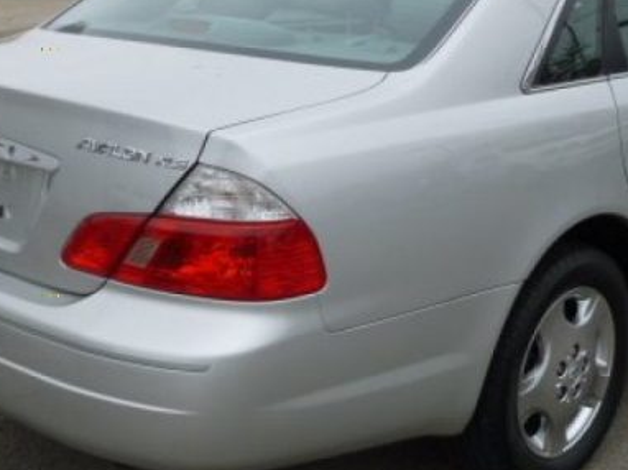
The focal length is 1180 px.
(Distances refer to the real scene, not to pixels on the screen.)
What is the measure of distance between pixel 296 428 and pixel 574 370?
104 cm

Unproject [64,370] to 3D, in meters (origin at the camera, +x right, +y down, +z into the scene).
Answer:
(-0.54, 0.29, 2.58)

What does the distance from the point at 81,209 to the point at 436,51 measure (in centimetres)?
94

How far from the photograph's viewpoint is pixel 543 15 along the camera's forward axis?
3.09 meters

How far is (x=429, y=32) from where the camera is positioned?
9.75ft

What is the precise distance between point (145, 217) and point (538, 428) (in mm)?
1323

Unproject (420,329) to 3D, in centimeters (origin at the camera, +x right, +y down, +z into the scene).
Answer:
(24, 22, 270)

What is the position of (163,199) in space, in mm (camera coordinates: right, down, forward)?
(-315, -74, 2491)

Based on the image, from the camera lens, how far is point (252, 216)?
2442mm

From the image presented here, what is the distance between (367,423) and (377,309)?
0.28 metres

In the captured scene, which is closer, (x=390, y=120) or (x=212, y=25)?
(x=390, y=120)

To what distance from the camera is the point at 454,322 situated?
2767mm

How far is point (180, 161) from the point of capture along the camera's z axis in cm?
248

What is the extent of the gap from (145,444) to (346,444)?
1.52 ft

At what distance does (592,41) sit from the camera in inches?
128

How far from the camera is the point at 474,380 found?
2867 millimetres

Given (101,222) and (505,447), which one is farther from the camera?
(505,447)

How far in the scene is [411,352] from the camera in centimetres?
270

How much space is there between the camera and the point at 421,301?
269cm

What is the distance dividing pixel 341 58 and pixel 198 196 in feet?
2.26
